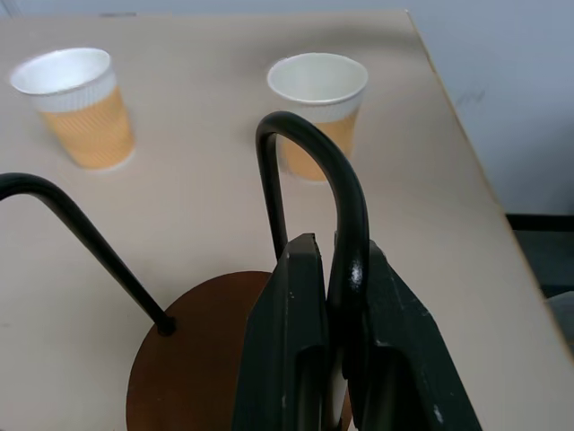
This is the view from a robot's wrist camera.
Operator: How far back from the lens is the point at column 94, row 237? Tell me briefly.
Robot: Somewhere near 11.3 cm.
Operator: From the camera, how far is the point at column 324, row 145? Answer in a sentence.
Robot: I'd say 7.9 cm.
Operator: Could you estimate how far the point at column 92, row 118 is from the camera? Answer in a sentence.
Robot: The depth is 27.9 cm.
